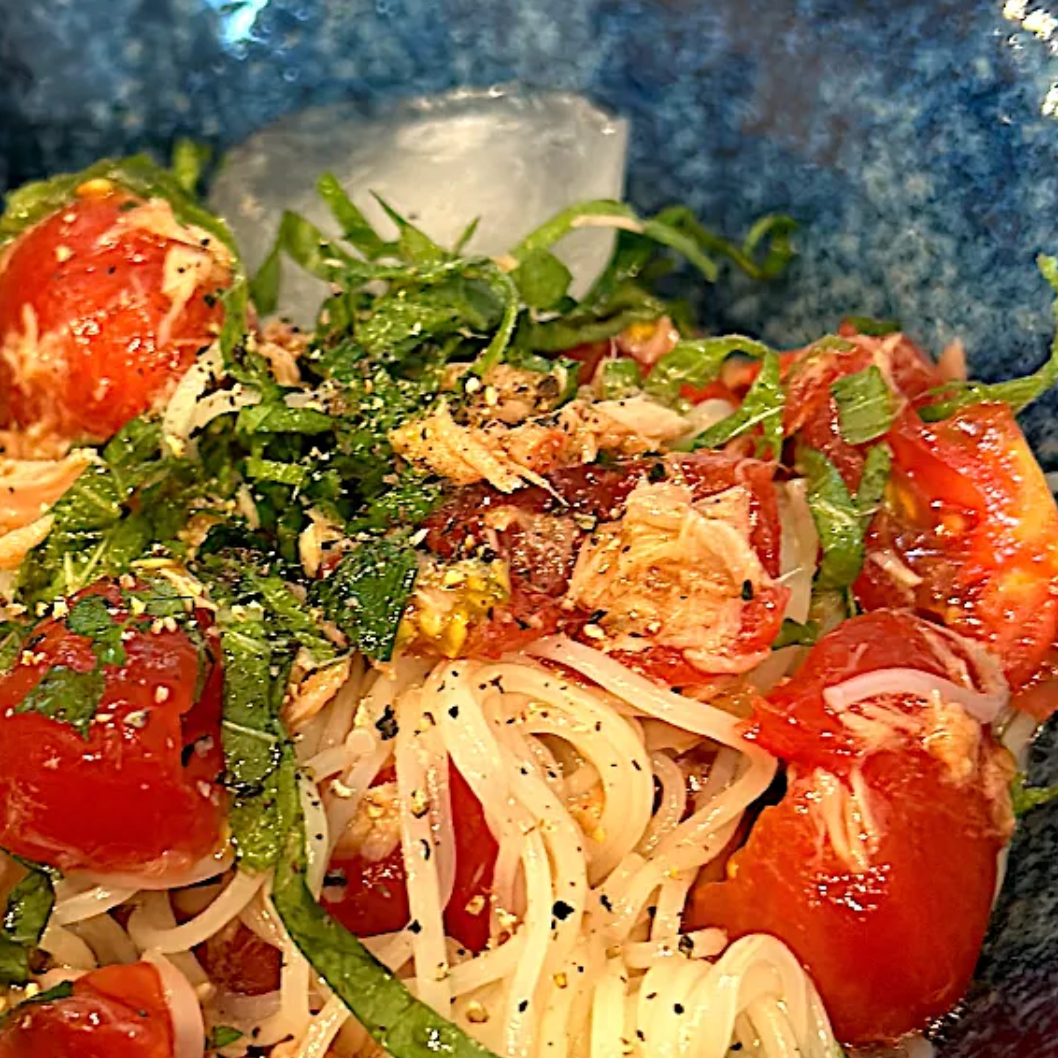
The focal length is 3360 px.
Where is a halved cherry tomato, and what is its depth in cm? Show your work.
Pixel: (872, 840)
Edge pixels: (868, 1049), (872, 619)
Size in pixels = sqrt((872 - 868)^2 + (1049 - 619)^2) = 430 px
Real size: about 3.3 cm
Distance from the camera = focal length * real size / size in pixels = 3360 * 3.3 / 430 = 25.8 cm
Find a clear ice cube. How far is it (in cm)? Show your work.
Pixel: (430, 174)
Edge pixels: (210, 193), (625, 156)
Size in pixels = sqrt((625 - 210)^2 + (193 - 156)^2) = 417 px
Real size: about 3.8 cm
Distance from the camera = focal length * real size / size in pixels = 3360 * 3.8 / 417 = 30.6 cm
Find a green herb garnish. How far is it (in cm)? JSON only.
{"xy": [0, 959], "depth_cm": 25.8}
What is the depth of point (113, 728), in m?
0.246
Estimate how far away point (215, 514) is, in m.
0.271
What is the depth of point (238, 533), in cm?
26.9
